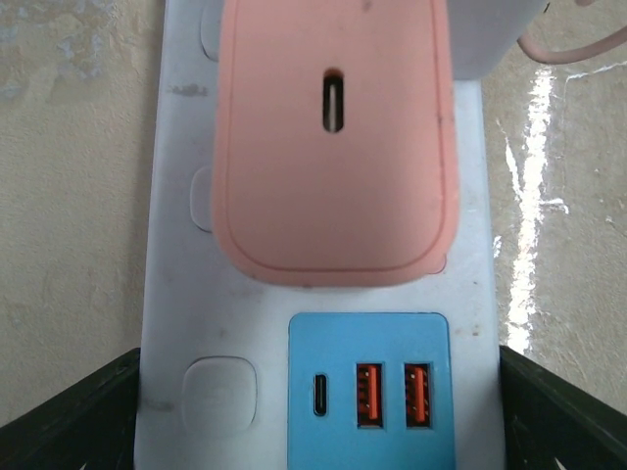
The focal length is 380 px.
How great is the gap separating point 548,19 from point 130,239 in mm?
169

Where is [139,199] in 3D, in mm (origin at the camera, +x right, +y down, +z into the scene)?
(-63, -13, 137)

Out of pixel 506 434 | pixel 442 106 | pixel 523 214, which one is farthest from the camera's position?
pixel 523 214

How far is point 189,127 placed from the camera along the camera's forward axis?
3.34 inches

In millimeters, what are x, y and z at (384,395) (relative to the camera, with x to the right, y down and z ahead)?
(14, 32, 78)

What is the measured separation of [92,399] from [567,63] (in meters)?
0.17

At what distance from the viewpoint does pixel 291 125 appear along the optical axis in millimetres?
56

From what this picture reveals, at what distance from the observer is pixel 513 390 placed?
0.08 meters

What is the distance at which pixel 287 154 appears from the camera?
5.6 cm

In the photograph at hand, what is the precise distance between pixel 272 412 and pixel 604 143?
13.8cm

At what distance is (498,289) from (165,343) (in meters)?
0.10

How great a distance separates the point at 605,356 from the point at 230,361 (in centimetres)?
12.1

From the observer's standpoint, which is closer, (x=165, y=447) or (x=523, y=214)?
(x=165, y=447)

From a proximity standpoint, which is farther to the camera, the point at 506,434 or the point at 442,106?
the point at 506,434

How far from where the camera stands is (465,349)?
80 millimetres

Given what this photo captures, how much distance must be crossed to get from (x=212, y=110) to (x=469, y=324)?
0.07 meters

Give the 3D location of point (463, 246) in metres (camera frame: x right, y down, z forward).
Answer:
(0.033, 0.002, 0.084)

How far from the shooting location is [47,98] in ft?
0.47

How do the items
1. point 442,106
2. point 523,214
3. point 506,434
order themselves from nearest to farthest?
1. point 442,106
2. point 506,434
3. point 523,214

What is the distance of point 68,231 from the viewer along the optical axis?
138mm

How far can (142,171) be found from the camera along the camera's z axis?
138 millimetres

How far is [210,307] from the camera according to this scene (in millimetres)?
80

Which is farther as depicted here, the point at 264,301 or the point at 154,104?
the point at 154,104
